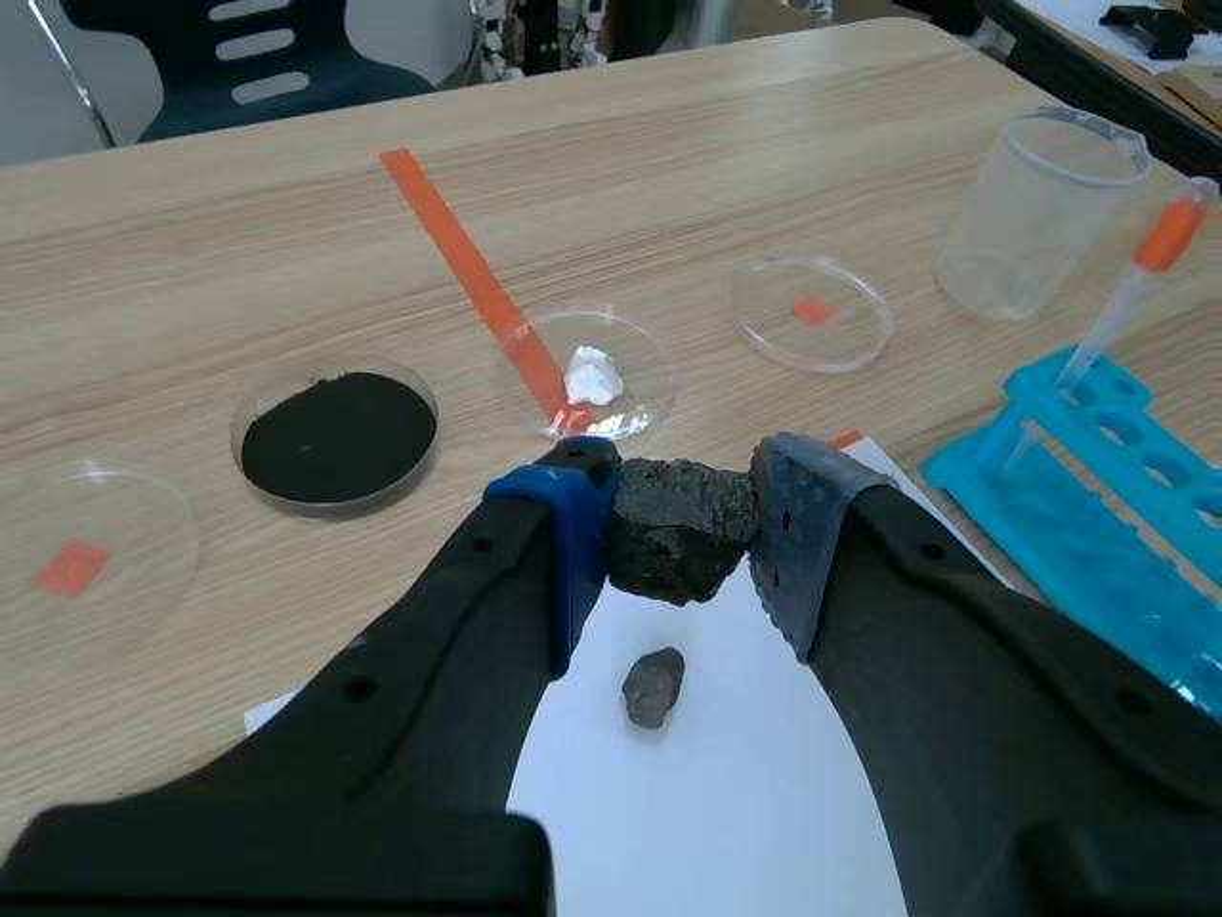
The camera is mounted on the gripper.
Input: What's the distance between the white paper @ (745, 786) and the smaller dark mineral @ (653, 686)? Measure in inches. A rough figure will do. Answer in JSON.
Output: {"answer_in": 2}
